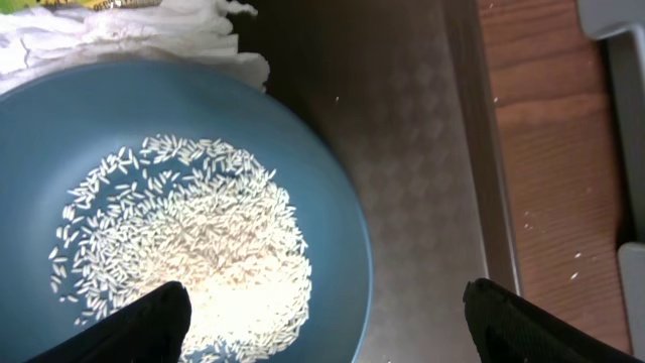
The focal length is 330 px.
Should a stitched panorama frame go on the right or left edge to reveal more space on the side of the gripper opposite the rice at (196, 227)?
Right

Coming at the rice from the side nearest the gripper: is that from the left or right in the image?
Right

